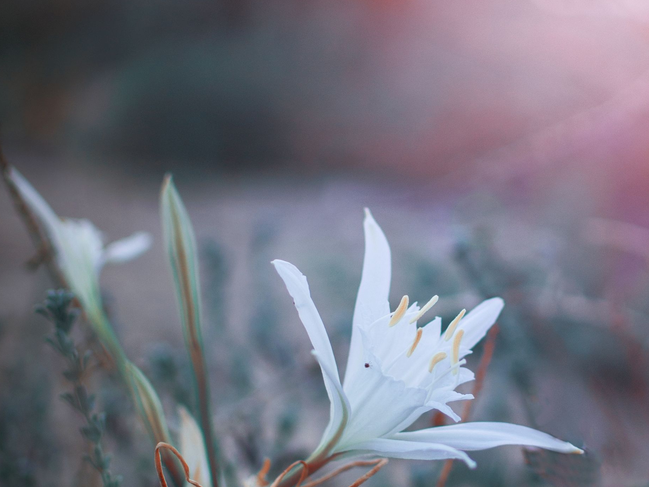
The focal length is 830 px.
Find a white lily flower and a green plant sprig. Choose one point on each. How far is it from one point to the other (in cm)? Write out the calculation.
White lily flower: at (402, 371), depth ~ 25.4 cm
Green plant sprig: at (91, 421), depth ~ 24.6 cm
Difference in the image plane ~ 9.3 cm
Depth difference = 25.4 - 24.6 = 0.8 cm
Distance = sqrt(difference in the image plane**2 + depth difference**2) = sqrt(9.3**2 + 0.8**2) = 9.3 cm
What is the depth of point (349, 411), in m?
0.236
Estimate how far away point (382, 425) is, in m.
0.240
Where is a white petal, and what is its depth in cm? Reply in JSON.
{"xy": [317, 344], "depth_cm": 22.2}
